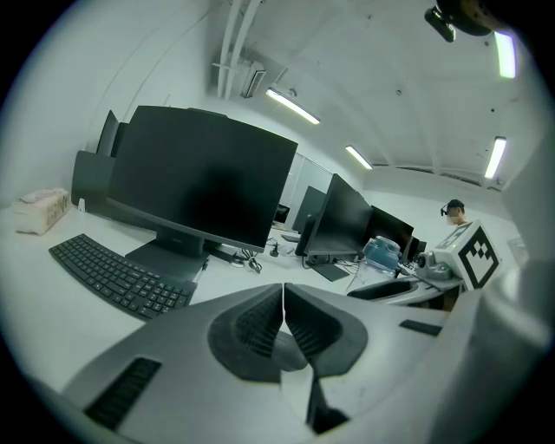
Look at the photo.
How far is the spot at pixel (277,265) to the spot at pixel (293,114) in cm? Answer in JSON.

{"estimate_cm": 352.6}

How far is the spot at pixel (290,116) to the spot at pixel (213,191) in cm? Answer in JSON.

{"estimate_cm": 343.5}

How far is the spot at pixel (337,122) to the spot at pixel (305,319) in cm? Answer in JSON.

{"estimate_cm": 411.6}

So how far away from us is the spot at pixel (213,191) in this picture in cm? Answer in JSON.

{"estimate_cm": 30.2}

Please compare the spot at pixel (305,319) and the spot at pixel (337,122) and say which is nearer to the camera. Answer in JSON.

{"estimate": "spot at pixel (305,319)"}

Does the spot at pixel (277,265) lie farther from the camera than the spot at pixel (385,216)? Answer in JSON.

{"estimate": false}

